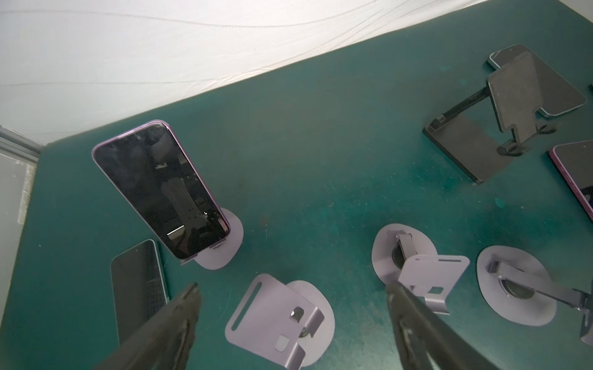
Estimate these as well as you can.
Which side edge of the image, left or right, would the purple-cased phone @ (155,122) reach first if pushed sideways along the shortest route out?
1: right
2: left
2
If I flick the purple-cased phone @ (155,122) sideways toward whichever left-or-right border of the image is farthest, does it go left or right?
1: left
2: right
2
